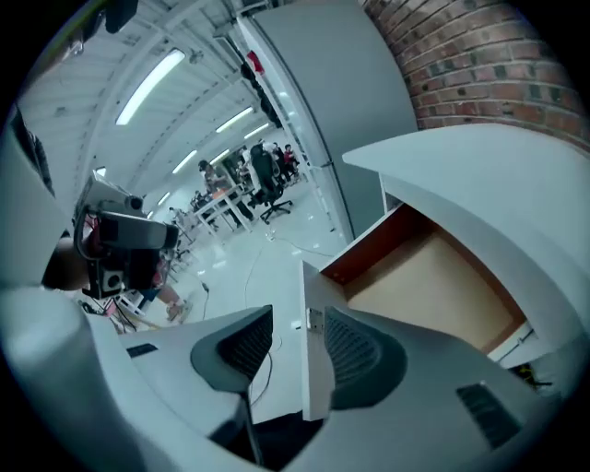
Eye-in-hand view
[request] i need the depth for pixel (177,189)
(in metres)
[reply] About 3.50 m
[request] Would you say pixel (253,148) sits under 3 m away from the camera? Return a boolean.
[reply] True
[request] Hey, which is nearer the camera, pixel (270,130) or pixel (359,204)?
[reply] Pixel (359,204)
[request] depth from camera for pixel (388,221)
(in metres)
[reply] About 0.28 m
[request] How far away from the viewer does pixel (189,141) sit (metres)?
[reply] About 2.93 m
